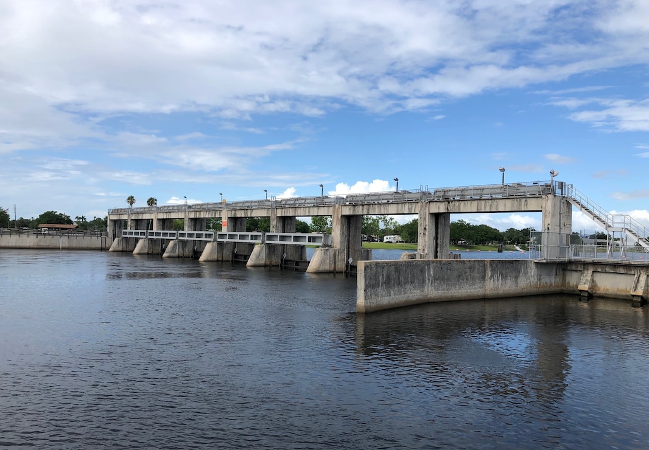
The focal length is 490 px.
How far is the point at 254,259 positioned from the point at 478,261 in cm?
3826

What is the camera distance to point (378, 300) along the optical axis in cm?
3030

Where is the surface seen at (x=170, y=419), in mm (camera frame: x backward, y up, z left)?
(-12984, -5222, 4130)

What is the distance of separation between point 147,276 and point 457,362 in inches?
1612

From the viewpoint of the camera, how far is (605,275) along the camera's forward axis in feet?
130

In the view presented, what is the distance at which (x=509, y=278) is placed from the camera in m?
39.1

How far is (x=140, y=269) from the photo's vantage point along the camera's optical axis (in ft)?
200

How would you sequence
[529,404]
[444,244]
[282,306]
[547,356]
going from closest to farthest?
1. [529,404]
2. [547,356]
3. [282,306]
4. [444,244]

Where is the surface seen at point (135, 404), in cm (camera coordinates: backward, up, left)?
(-1400, -519, 545)

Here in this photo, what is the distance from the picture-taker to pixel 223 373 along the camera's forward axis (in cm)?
1700

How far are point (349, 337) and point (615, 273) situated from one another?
2706 centimetres

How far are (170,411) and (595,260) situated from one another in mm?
36775

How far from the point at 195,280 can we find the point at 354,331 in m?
28.9

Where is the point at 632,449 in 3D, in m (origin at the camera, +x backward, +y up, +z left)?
(-11.95, -5.54, -7.58)

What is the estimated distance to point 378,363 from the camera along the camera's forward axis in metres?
18.8

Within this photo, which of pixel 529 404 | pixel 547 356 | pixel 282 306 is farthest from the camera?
pixel 282 306

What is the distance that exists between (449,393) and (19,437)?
12.0m

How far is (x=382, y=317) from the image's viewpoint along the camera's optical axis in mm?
28641

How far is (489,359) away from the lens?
19.9m

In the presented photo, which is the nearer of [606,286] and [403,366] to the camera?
[403,366]

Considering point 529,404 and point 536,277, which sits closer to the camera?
point 529,404

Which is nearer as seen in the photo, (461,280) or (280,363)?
(280,363)

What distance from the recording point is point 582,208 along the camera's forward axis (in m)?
40.2
